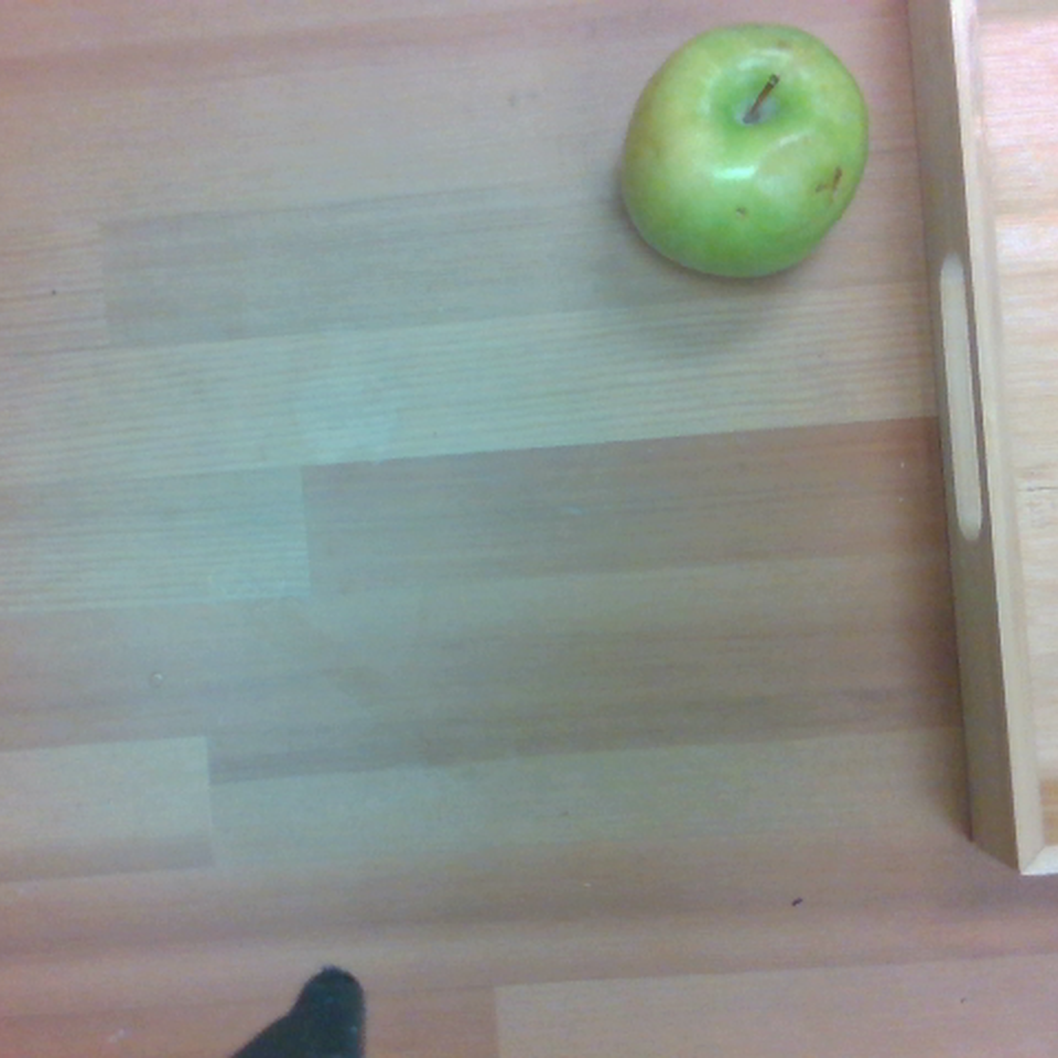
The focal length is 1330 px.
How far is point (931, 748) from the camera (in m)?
0.420
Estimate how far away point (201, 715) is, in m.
0.428
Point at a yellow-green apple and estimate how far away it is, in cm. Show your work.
Position in the image: (748, 148)
Edge pixels: (640, 97), (849, 201)
Apparent size = √((849 - 640)² + (201 - 97)²) = 233 px
Actual size ≈ 6.7 cm
Distance from the camera = focal length · actual size / apparent size = 1330 · 6.7 / 233 = 38.2 cm
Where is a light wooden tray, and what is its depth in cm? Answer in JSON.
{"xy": [999, 463], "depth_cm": 38.8}
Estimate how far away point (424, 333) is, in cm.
43.2
